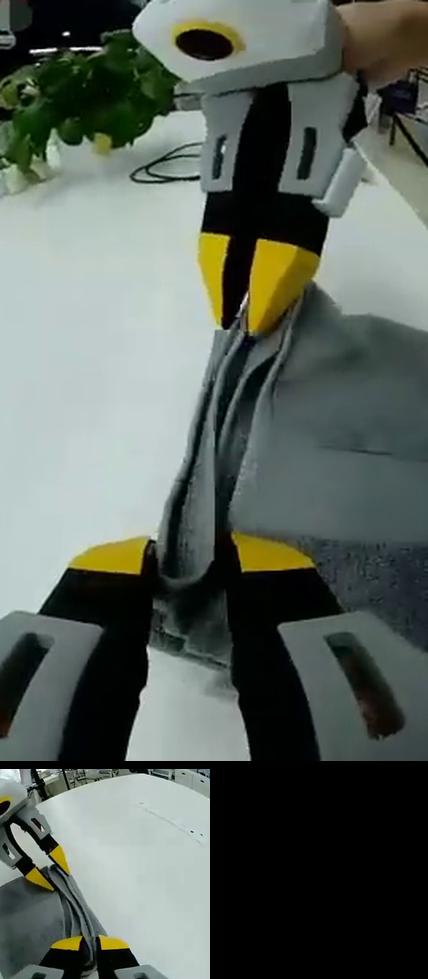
Prompt: At what distance from the camera does point (18,809) appear?
A: 18.2 centimeters
B: 12.1 centimeters
C: 8.1 centimeters
Response: B

Prompt: At what distance from the camera does point (40,947) appear?
A: 24.4 centimeters
B: 12.4 centimeters
Response: B

Prompt: At what distance from the camera does the towel @ (23,920) appear?
A: 22.0 centimeters
B: 48.5 centimeters
C: 32.6 centimeters
D: 14.8 centimeters
Response: D

Prompt: At what distance from the camera does point (88,819) appear?
A: 67.7 centimeters
B: 35.5 centimeters
C: 129.3 centimeters
Response: B

Prompt: At what distance from the camera does point (94,786) appear?
A: 478.7 centimeters
B: 239.7 centimeters
C: 120.0 centimeters
D: 60.1 centimeters
Response: D

Prompt: At what distance from the camera does point (151,787) appear?
A: 110.8 centimeters
B: 233.6 centimeters
C: 492.3 centimeters
D: 52.6 centimeters
Response: D

